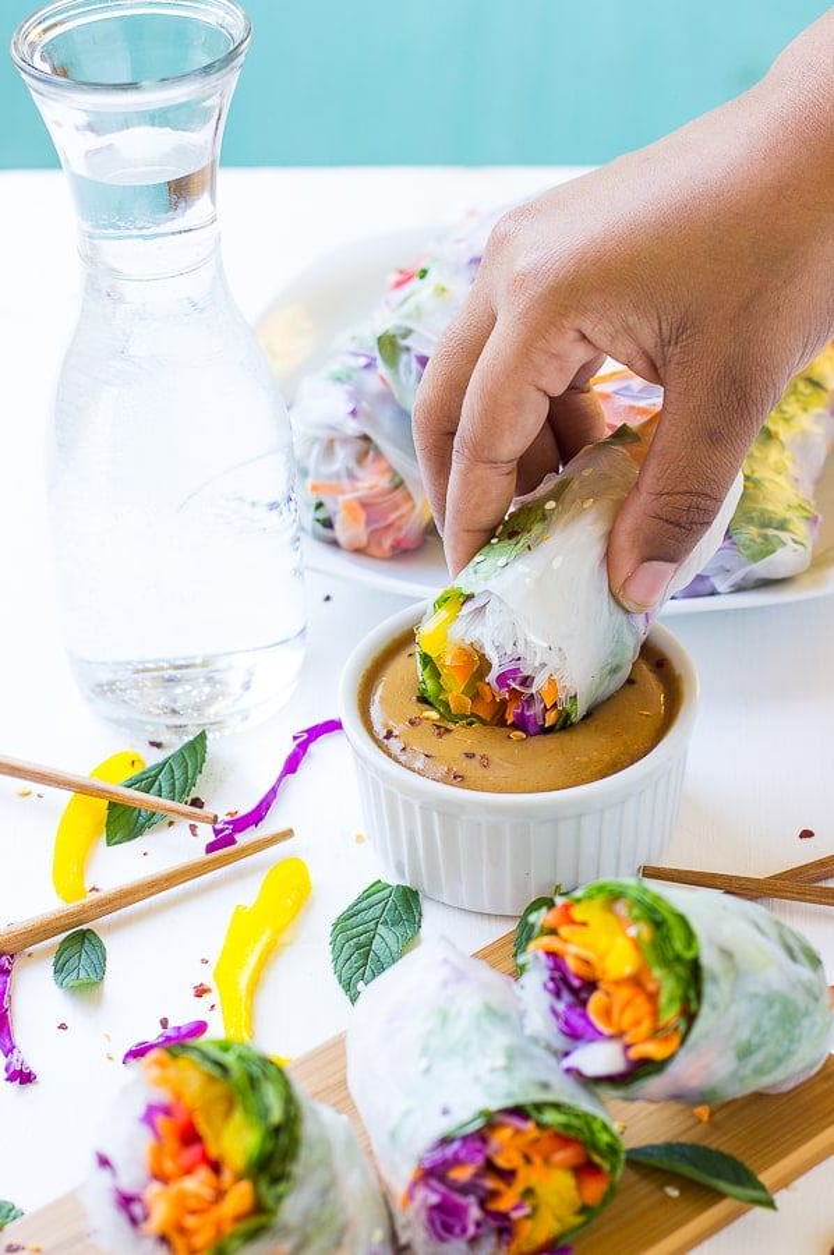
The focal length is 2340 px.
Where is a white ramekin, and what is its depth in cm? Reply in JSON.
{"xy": [513, 823], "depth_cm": 58.6}
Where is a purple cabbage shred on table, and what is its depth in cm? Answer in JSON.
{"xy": [268, 798], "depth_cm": 65.3}
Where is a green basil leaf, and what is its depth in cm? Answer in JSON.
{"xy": [706, 1169], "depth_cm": 51.9}
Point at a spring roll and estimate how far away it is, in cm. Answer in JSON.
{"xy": [547, 601], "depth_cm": 59.3}
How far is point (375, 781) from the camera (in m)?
0.602
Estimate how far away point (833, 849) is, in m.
0.621
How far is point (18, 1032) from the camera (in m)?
0.584
